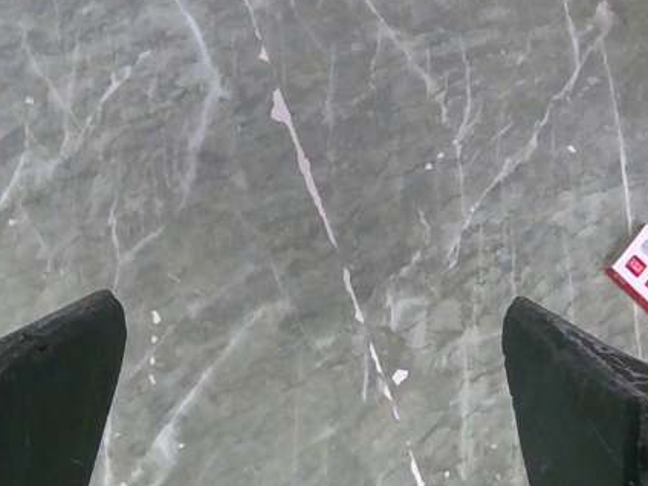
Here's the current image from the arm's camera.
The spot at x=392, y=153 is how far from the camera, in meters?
0.382

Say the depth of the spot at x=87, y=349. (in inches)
5.1

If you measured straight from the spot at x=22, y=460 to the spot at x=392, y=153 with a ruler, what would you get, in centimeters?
30.5

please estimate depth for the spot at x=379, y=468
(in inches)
13.0

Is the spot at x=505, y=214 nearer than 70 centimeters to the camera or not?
Yes.

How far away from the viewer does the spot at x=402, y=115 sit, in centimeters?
39.0

